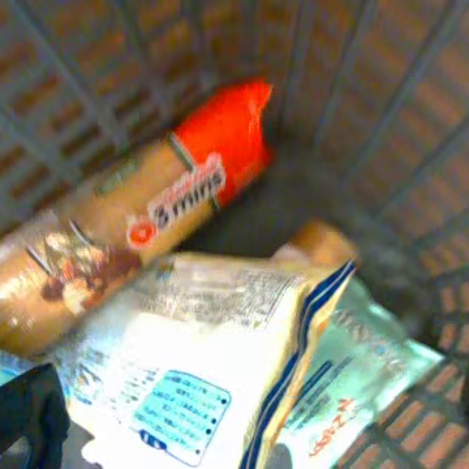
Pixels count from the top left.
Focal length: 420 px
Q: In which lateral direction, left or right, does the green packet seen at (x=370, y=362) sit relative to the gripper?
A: right
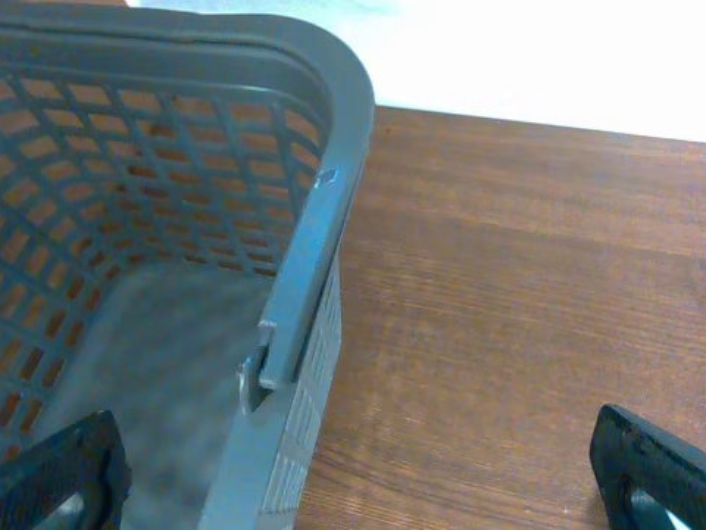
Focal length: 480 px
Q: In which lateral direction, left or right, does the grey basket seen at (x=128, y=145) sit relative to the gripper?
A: left
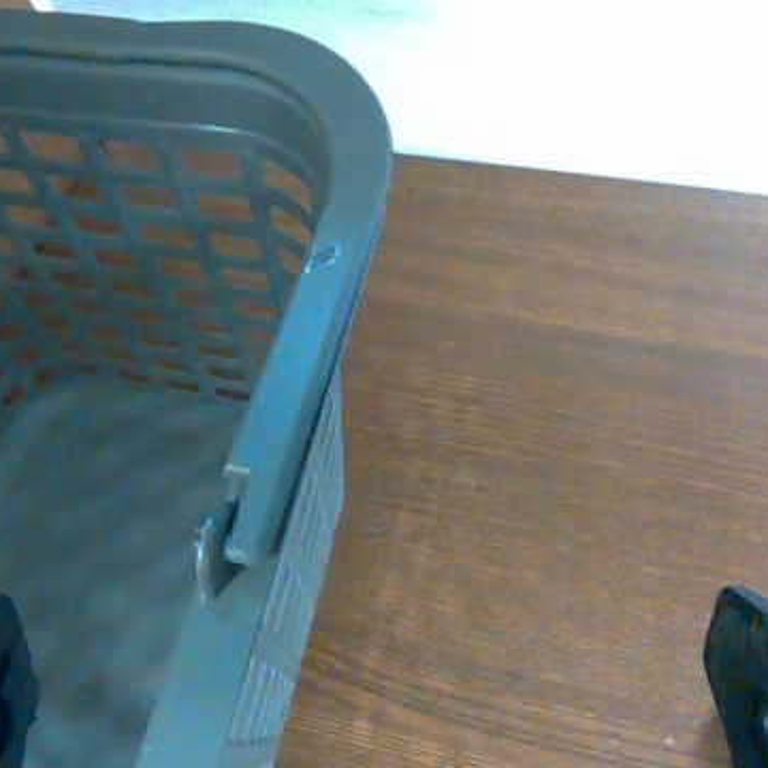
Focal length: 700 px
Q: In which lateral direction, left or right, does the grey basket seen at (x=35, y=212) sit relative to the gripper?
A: left
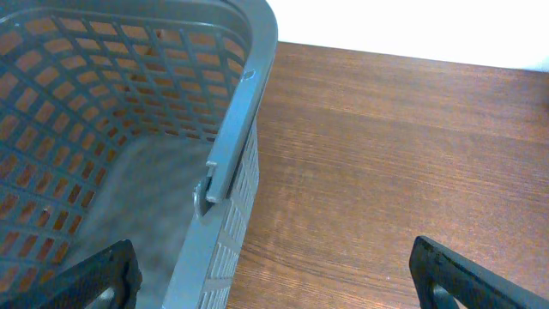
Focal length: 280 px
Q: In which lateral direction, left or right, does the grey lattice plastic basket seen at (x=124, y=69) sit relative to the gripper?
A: left
